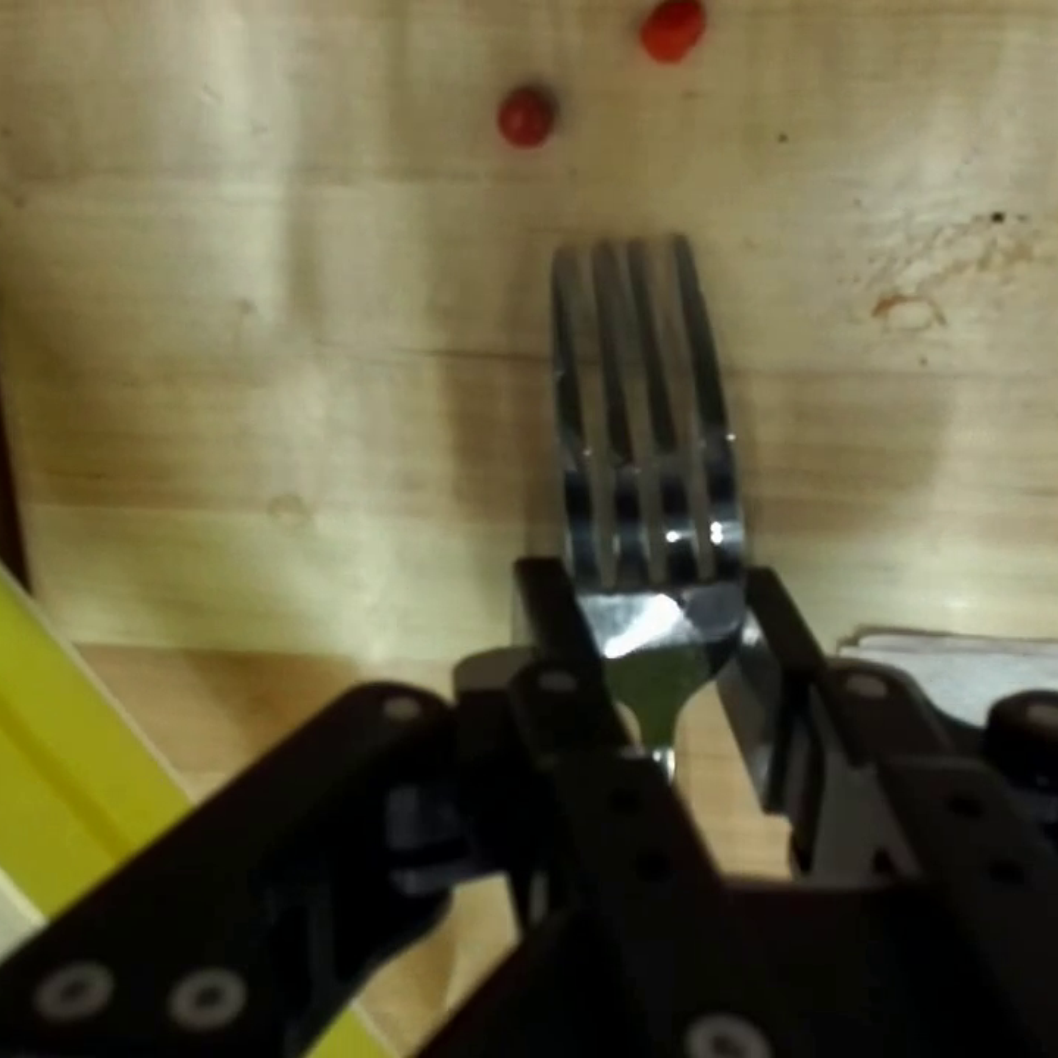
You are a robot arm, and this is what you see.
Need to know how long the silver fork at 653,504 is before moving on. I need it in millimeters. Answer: Probably 76 millimeters.
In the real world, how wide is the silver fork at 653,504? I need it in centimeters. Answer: About 2.6 centimeters across.
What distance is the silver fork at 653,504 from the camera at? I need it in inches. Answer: Its depth is about 6.3 inches.
